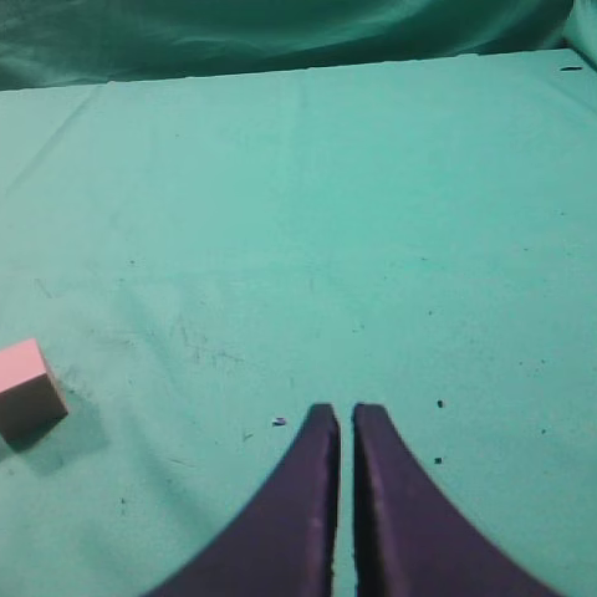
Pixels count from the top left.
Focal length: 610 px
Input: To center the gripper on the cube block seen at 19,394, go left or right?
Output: left
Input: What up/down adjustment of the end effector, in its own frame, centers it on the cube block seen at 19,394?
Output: down: 0.090 m
